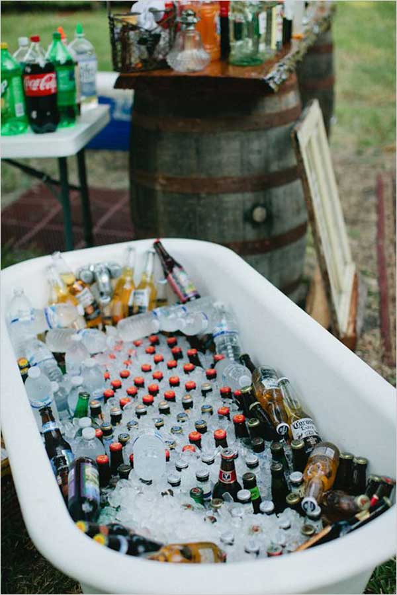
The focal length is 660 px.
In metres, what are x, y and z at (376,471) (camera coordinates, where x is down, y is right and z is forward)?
(0.44, 0.45, 1.65)

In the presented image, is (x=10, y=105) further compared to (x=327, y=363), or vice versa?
(x=10, y=105)

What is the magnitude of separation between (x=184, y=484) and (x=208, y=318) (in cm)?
83

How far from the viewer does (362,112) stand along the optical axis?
652cm

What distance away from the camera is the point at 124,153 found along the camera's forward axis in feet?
18.9

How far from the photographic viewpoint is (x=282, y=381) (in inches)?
78.7

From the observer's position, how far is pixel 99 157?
571 cm

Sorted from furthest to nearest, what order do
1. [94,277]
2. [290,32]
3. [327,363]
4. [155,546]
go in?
[290,32], [94,277], [327,363], [155,546]

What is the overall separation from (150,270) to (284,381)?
2.80ft

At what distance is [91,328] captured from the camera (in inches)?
98.7

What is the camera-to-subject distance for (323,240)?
9.77 feet

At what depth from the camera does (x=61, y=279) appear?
252 centimetres

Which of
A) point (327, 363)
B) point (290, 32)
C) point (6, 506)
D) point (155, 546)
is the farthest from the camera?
point (290, 32)

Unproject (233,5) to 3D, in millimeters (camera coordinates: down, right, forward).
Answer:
(-1236, 150, 2779)

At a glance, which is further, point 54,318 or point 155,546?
point 54,318

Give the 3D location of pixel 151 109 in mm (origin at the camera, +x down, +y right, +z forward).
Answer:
(-808, -200, 2818)

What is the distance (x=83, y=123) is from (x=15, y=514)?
1737 millimetres

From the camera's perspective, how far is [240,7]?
2.77 m

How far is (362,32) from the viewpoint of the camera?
9.34 m

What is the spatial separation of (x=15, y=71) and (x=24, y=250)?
4.91 feet

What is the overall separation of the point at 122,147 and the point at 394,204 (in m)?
2.11

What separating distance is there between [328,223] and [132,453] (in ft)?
5.91
